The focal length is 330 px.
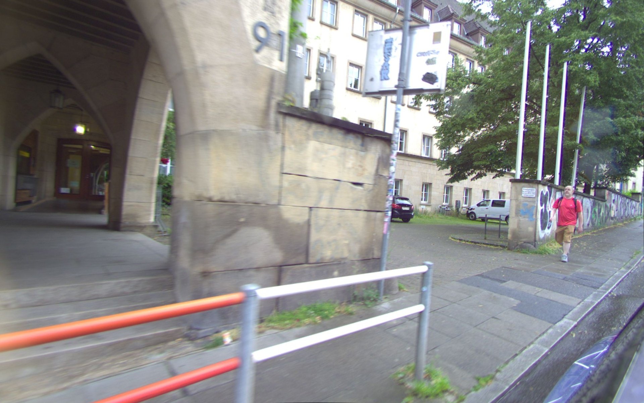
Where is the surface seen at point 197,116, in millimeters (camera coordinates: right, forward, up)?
(-1066, 2958, 697)

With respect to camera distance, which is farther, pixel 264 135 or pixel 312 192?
pixel 312 192

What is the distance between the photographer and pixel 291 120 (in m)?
3.51

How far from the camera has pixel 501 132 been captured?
15.0m

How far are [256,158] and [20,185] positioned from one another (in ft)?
37.5

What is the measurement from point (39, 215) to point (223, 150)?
8029 millimetres

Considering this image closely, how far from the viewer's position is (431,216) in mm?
26708

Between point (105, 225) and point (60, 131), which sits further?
point (60, 131)

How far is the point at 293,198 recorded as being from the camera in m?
3.60

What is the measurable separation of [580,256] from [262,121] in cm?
891

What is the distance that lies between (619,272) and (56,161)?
1885 centimetres

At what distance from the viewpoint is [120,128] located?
6833 mm

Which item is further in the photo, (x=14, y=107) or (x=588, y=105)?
(x=588, y=105)

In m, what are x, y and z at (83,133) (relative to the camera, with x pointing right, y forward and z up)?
(-8.62, 12.26, 2.29)

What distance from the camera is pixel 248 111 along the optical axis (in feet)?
10.5

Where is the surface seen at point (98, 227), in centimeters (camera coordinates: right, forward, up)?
(-442, 673, -58)

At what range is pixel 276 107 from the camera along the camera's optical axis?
3427 millimetres

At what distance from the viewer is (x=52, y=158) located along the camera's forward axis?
45.6 feet

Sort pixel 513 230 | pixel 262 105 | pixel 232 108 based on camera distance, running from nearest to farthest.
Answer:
pixel 232 108 → pixel 262 105 → pixel 513 230

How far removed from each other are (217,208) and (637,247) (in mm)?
12264

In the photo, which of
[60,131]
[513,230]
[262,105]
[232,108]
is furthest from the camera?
[60,131]

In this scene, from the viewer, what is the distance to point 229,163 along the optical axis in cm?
309

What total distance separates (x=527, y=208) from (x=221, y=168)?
28.9 feet
